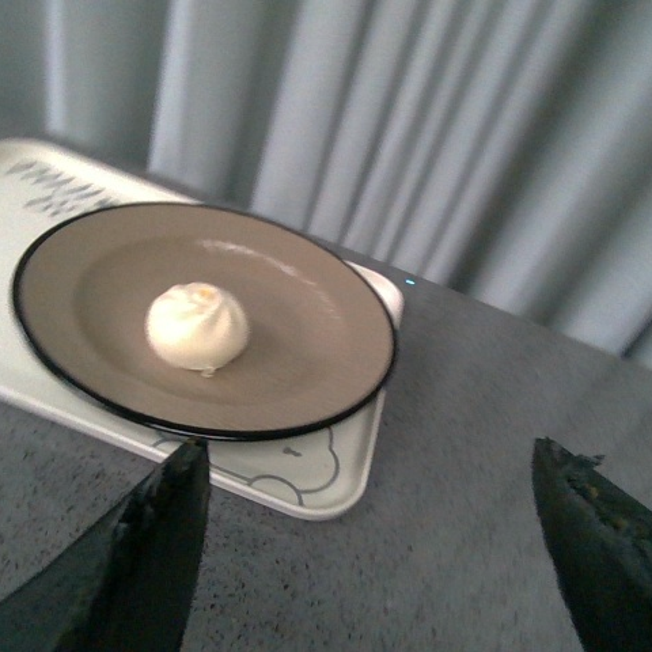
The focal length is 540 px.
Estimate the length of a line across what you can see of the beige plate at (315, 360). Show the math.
True size ≈ 22.0 cm
Opposite edges: (13, 282), (392, 359)
Size in the image = √((392 − 13)² + (359 − 282)²) = 387 px
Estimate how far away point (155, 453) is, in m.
0.281
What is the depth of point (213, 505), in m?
0.281
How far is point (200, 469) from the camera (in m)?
0.088
